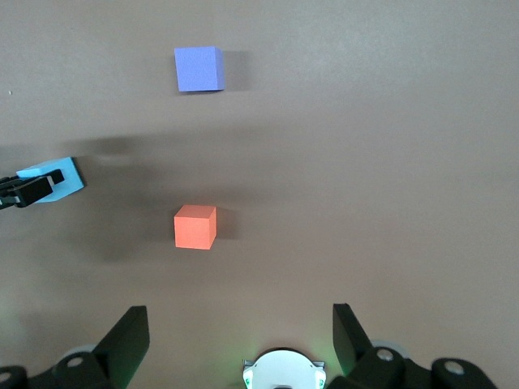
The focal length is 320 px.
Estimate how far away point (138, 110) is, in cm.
54.6
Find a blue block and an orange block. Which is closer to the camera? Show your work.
Blue block: pixel (199, 64), depth ~ 45.5 cm
Orange block: pixel (195, 220), depth ~ 54.4 cm
Compare the depths: 45.5 < 54.4
Closer: blue block
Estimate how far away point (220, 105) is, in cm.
53.5
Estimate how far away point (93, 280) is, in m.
0.676
